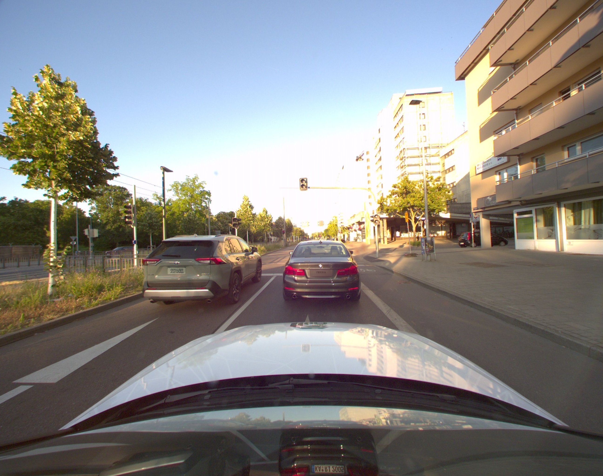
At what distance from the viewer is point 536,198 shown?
12.9 m

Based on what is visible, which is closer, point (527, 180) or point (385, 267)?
point (385, 267)

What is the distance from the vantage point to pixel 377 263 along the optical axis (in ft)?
41.4

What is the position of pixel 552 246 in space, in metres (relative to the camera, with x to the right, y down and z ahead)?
(13.55, 0.52, 12.38)

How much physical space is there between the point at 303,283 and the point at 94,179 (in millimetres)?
7146

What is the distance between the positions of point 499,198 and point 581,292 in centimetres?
1101

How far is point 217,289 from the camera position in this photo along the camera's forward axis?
182 inches

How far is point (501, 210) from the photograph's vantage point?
15616mm

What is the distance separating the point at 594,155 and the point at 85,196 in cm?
2013

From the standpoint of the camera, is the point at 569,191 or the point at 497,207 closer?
the point at 569,191

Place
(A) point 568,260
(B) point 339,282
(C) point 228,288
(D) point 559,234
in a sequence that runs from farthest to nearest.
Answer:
(D) point 559,234, (A) point 568,260, (C) point 228,288, (B) point 339,282

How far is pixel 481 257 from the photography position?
1156 centimetres

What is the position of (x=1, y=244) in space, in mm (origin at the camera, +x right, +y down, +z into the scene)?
(-42821, 1088, 31809)

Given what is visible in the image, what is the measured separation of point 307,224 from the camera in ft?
247

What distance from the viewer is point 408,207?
35994 millimetres

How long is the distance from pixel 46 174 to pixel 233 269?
639 cm

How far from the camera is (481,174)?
17.1 meters

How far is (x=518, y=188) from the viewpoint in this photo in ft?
40.2

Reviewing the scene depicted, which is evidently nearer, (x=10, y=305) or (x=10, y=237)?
(x=10, y=305)

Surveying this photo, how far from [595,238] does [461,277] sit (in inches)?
364

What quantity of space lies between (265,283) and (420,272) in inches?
227

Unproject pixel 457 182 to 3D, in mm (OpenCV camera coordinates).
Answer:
(32216, -11423, 47796)

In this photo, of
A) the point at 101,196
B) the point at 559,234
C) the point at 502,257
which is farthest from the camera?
the point at 559,234
